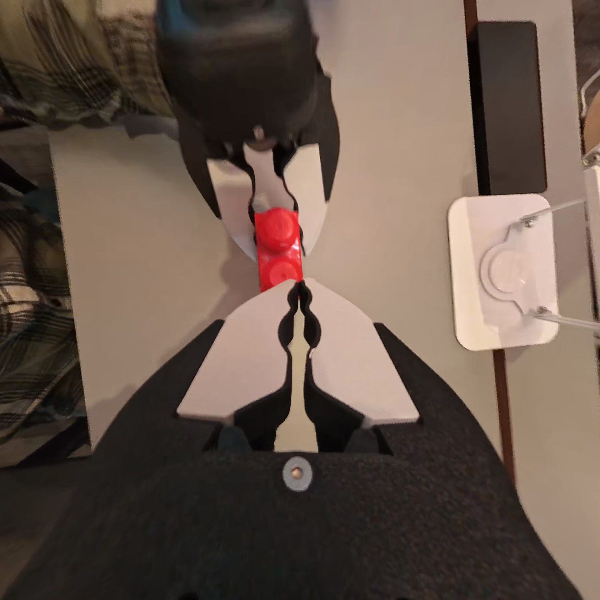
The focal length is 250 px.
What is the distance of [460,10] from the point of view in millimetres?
368

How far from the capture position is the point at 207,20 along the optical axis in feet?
0.198

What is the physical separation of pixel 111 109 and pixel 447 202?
0.439m

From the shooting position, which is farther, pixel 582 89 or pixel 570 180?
pixel 582 89

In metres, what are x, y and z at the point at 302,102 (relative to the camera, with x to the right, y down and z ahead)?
(0.001, -0.062, 0.079)

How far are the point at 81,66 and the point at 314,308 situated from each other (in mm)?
318

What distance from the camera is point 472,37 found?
1.245 ft

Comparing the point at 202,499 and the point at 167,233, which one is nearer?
the point at 202,499

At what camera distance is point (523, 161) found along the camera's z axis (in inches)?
15.11

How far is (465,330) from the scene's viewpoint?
37.6 cm

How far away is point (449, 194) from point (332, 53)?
10.20 inches

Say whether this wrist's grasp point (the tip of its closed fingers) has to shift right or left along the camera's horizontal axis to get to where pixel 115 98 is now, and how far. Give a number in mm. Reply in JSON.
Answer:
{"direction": "left", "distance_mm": 189}

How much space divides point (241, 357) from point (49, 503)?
21.04 inches

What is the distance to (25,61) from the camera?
23.3 centimetres

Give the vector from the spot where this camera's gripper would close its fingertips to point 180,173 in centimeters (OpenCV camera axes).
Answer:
(-15.9, -16.0, 19.2)

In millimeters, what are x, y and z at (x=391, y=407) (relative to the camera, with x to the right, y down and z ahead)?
(24, 28, 66)

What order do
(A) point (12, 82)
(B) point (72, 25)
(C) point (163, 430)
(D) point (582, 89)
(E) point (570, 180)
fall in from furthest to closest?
1. (D) point (582, 89)
2. (E) point (570, 180)
3. (A) point (12, 82)
4. (B) point (72, 25)
5. (C) point (163, 430)

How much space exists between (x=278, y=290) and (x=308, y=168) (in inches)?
4.09

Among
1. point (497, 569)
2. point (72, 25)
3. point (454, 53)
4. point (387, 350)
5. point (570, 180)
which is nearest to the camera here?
point (497, 569)

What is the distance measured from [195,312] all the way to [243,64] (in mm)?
314

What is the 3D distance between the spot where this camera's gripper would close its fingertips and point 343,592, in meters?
0.119

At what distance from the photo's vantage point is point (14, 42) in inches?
8.79

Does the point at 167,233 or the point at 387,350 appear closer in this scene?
the point at 387,350

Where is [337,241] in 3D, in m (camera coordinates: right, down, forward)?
(0.053, -0.084, 0.359)

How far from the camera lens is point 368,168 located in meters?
0.361

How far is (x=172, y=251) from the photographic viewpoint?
337 millimetres

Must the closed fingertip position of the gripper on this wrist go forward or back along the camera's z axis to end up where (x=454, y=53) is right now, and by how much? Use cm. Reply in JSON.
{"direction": "forward", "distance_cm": 22.5}
